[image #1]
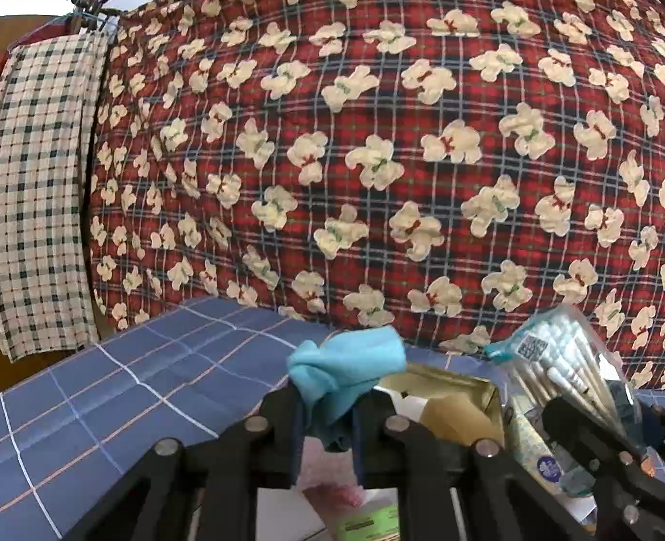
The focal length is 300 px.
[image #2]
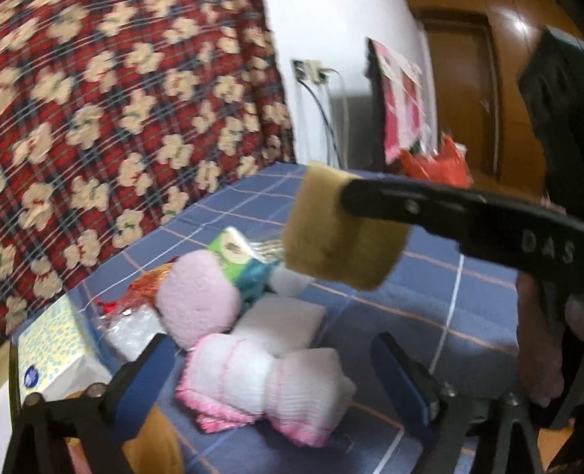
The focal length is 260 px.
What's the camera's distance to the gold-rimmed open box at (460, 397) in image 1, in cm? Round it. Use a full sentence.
The camera's distance to the gold-rimmed open box at (460, 397) in image 1 comes out to 22 centimeters.
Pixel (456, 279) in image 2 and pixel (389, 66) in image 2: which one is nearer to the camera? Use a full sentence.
Out of pixel (456, 279) in image 2 and pixel (389, 66) in image 2, closest to the camera is pixel (456, 279) in image 2.
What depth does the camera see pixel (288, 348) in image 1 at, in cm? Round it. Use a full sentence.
The z-distance from the camera to pixel (288, 348) in image 1 is 39 centimeters.
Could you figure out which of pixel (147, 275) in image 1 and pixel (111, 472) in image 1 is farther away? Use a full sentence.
Between pixel (111, 472) in image 1 and pixel (147, 275) in image 1, the one that lies farther from the camera is pixel (147, 275) in image 1.
